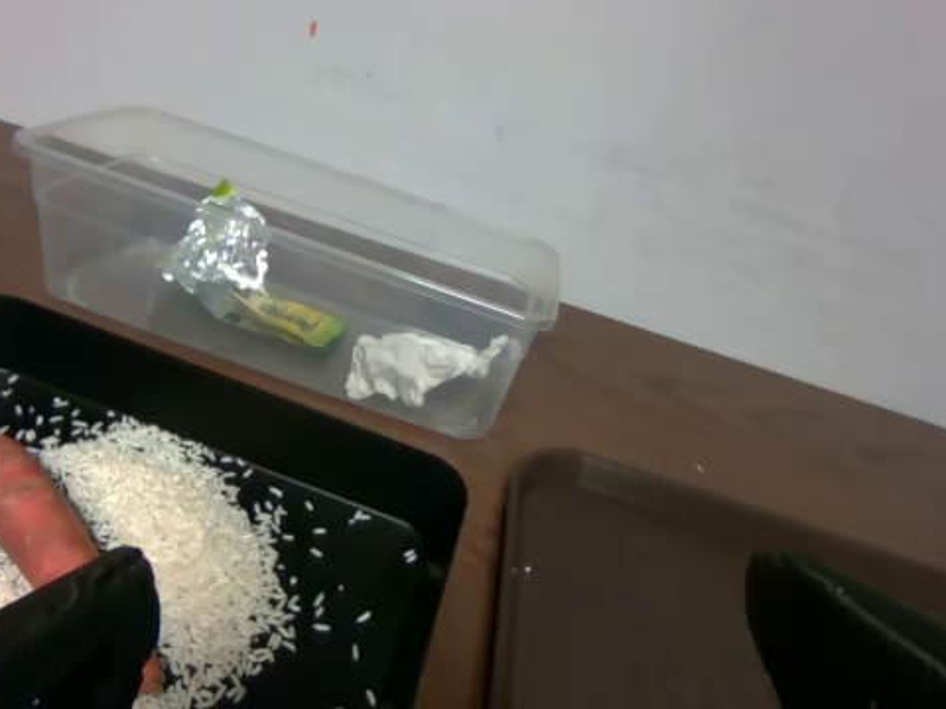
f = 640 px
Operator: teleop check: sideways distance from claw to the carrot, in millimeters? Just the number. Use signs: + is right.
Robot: -171
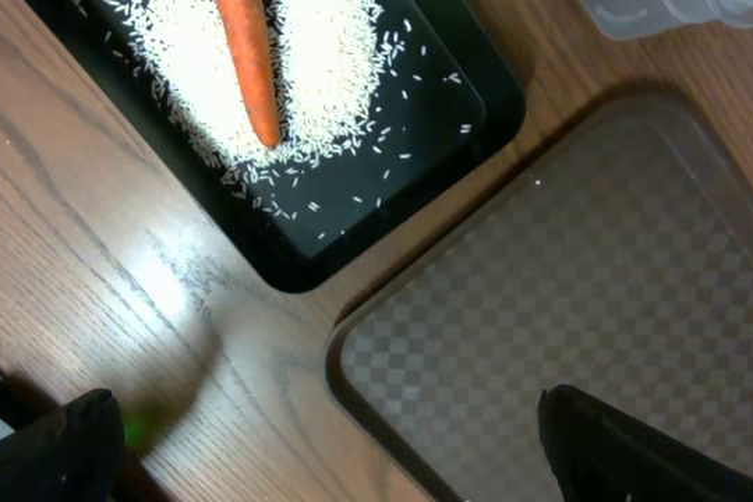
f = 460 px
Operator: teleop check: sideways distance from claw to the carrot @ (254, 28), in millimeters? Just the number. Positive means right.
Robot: -42
